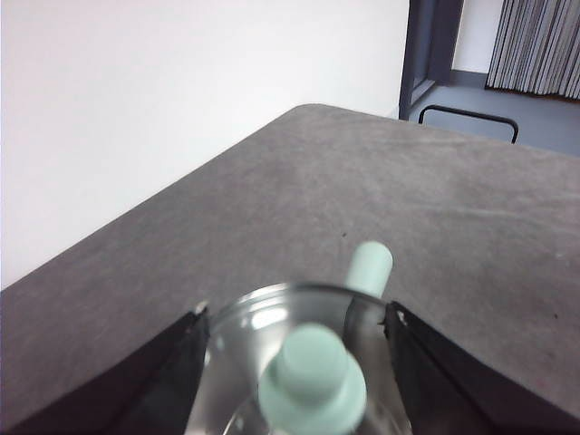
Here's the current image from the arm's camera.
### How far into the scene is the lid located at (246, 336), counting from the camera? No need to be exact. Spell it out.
Two hundred sixty-one millimetres.

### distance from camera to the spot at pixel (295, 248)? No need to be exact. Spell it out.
Five hundred sixteen millimetres.

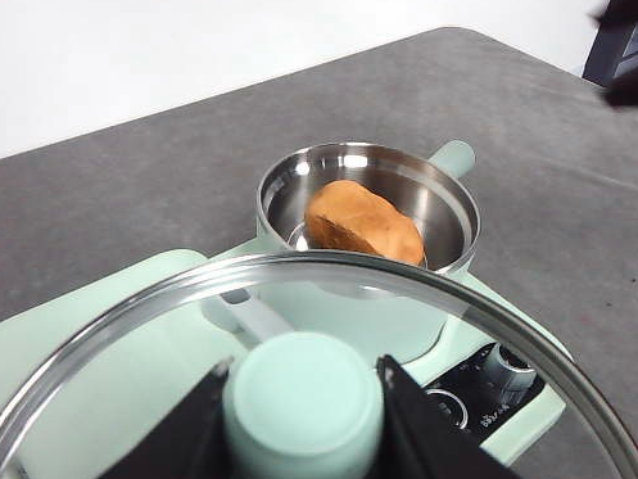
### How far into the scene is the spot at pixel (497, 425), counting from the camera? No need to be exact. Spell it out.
Three hundred eighty-six millimetres.

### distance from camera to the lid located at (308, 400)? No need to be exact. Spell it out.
One hundred millimetres.

